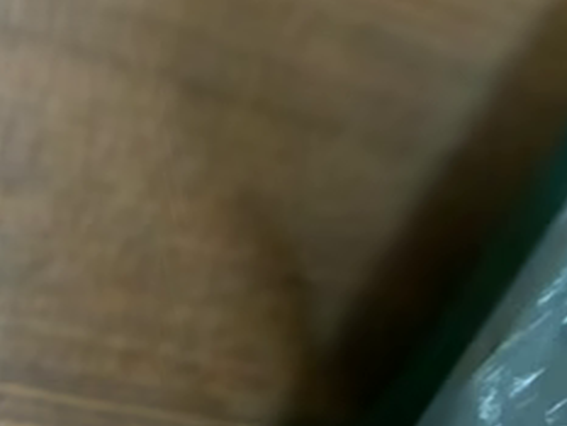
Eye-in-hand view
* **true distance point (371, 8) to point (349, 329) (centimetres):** 4
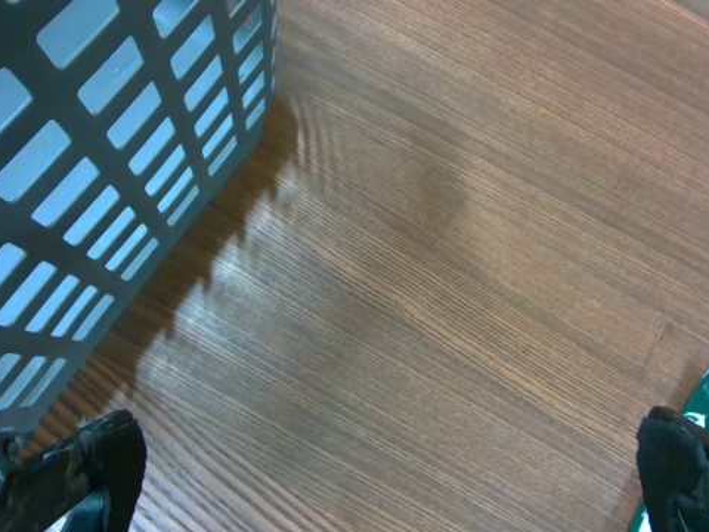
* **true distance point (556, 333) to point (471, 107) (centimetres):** 18
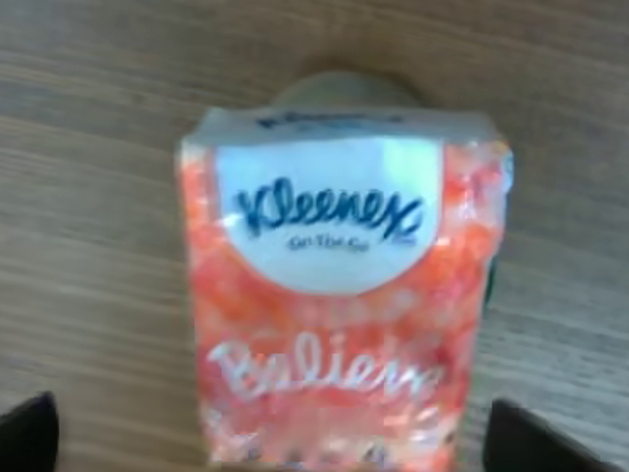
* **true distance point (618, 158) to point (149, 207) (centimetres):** 17
